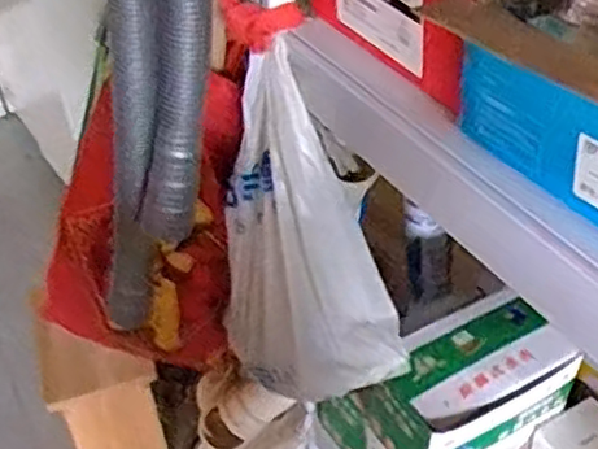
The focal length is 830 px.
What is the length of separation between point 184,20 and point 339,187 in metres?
0.197

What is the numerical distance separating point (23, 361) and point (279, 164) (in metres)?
1.267

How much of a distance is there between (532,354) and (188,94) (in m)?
0.373

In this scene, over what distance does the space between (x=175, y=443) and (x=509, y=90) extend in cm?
122.7

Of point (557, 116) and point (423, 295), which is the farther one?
point (423, 295)

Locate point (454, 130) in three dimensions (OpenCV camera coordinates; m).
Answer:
(0.098, -0.059, 0.519)

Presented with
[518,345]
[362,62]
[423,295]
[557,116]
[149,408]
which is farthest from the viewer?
[149,408]

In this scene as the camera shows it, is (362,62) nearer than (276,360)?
Yes

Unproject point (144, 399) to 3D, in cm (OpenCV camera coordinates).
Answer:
(-27.1, 30.7, 144.9)

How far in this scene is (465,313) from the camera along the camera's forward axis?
29.95 inches

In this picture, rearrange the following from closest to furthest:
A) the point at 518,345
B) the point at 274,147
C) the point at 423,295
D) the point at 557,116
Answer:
the point at 557,116, the point at 274,147, the point at 518,345, the point at 423,295

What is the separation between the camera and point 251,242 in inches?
27.28

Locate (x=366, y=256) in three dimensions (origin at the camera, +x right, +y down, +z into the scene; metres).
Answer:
(0.056, 0.027, 0.688)

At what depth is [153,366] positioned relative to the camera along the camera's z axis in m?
1.436

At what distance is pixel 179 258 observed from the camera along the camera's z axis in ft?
2.509

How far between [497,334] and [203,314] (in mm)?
288

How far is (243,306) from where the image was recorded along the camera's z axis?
73.0cm

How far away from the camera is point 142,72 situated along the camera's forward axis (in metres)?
0.559

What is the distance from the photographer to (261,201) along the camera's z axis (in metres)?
0.671

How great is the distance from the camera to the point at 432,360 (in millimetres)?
710

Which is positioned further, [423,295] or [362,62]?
[423,295]

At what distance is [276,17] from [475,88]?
22.1 centimetres

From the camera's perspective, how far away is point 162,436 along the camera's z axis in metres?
1.516
